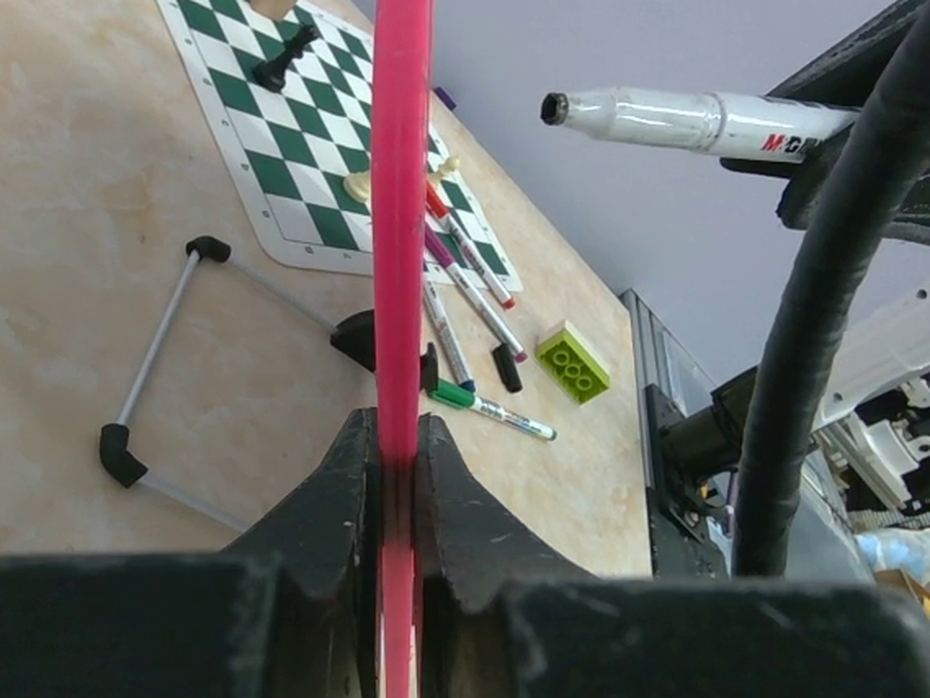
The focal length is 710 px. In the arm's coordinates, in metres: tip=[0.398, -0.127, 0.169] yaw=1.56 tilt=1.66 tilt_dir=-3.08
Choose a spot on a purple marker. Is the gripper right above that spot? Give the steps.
Purple marker: at (468, 291)
Going straight down, the gripper lands at: (95, 660)
Offset right in the image ≈ 0.210 m
Offset up in the image ≈ 0.357 m
Image right, in the arm's axes = (cos(yaw), sin(yaw)) = (cos(1.56), sin(1.56)) = (0.011, 1.000)
Image up, in the arm's axes = (-sin(yaw), cos(yaw)) = (-1.000, 0.011)
Move = offset right * image right + offset up * image up = 0.210 * (0.011, 1.000) + 0.357 * (-1.000, 0.011) = (-0.355, 0.214) m
New position = tip + move = (0.398, -0.127) + (-0.355, 0.214) = (0.043, 0.087) m
Length of the move = sqrt((-0.355)^2 + 0.214^2) = 0.415 m
Lined up (within 0.02 m)? 0.415 >= 0.02, so no
